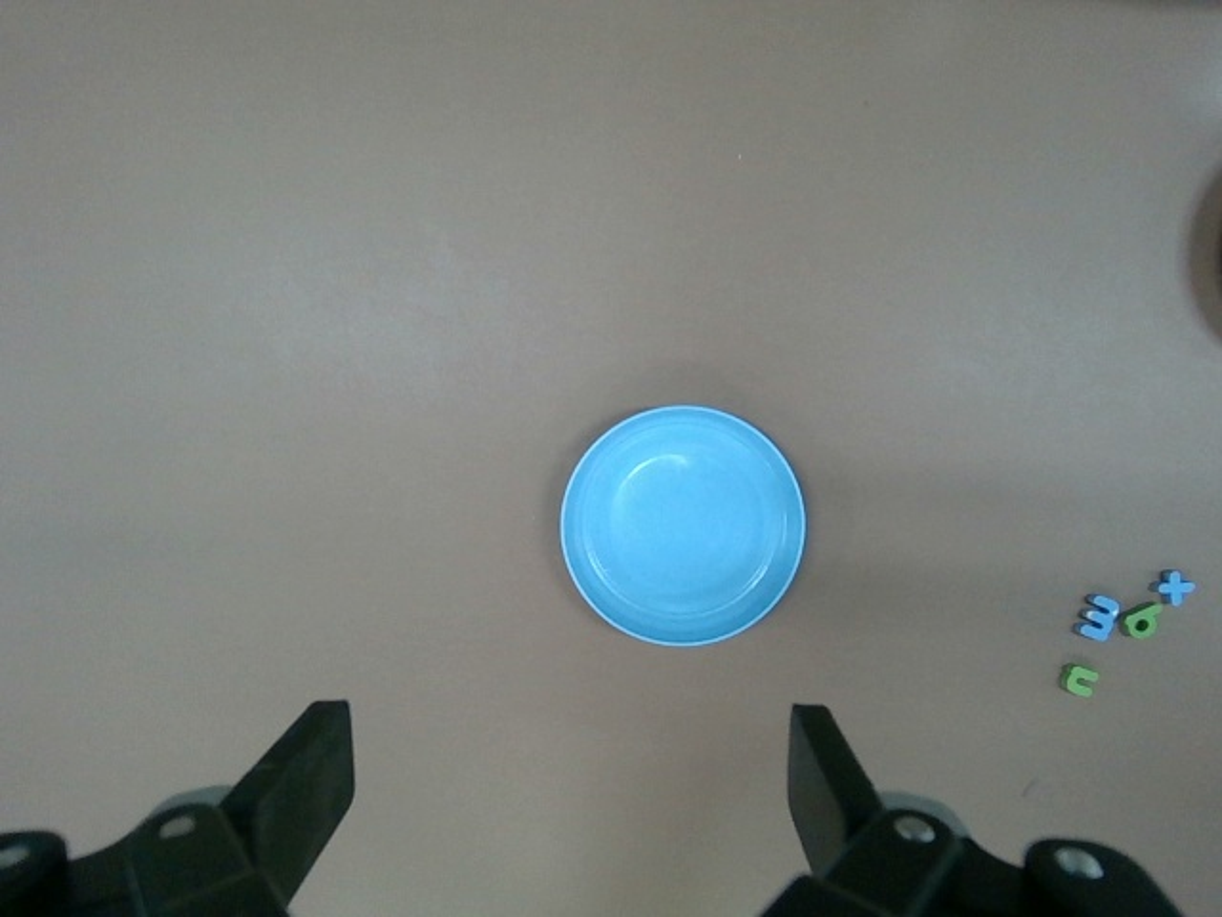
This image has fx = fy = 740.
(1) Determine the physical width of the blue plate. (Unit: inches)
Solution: 7.9 inches
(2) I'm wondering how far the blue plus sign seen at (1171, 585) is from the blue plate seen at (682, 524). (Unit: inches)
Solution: 16.5 inches
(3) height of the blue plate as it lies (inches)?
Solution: 0.8 inches
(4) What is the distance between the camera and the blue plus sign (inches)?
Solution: 24.6 inches
